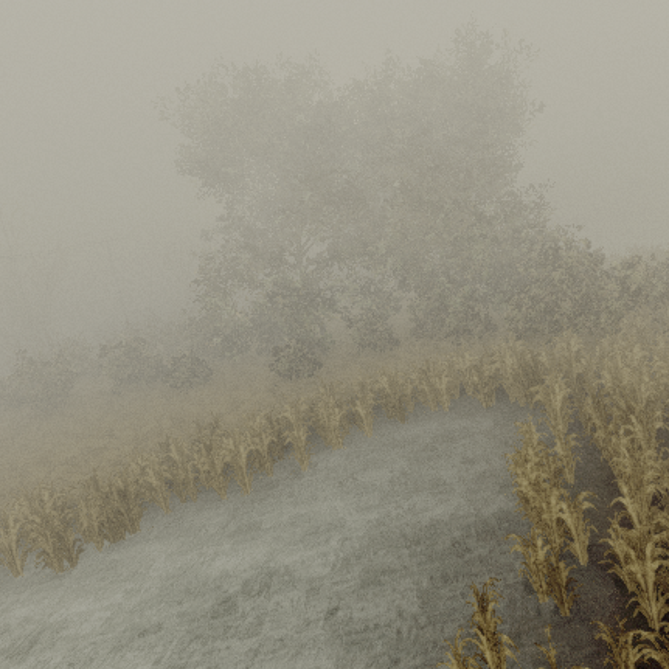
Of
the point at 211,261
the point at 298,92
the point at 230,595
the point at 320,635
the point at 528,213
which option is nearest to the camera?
the point at 320,635

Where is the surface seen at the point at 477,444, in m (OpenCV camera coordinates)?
(4.44, 3.28, 15.14)

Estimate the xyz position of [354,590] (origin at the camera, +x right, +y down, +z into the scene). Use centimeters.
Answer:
(52, 512, 1080)

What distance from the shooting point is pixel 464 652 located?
8.54 meters

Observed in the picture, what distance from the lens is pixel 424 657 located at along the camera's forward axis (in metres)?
8.74

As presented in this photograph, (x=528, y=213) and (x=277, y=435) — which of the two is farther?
(x=528, y=213)

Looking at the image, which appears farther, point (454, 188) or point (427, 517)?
point (454, 188)

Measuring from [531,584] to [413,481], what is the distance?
16.5ft

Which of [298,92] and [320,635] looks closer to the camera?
[320,635]

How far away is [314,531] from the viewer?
43.6 feet

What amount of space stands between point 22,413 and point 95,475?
21.3 meters

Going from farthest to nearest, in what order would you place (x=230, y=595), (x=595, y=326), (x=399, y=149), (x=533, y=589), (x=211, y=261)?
(x=211, y=261) → (x=399, y=149) → (x=595, y=326) → (x=230, y=595) → (x=533, y=589)

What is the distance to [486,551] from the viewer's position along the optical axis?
1060cm

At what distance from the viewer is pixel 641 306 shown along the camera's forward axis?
1805 centimetres

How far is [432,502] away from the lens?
12.9 metres

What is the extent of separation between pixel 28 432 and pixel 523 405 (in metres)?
25.4

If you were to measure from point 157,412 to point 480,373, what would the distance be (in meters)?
17.2

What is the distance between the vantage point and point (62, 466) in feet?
72.3

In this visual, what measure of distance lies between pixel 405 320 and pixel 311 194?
45.6 ft

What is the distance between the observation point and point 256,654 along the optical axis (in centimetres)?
1006

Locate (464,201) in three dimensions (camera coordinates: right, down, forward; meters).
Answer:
(6.28, -6.42, 22.47)

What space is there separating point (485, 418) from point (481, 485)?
13.4 ft
